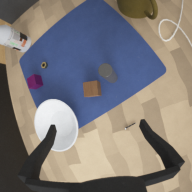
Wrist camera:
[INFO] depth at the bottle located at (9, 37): 25.0 cm.
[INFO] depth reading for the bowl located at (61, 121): 28.0 cm.
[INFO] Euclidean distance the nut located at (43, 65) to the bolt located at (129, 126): 25.9 cm.
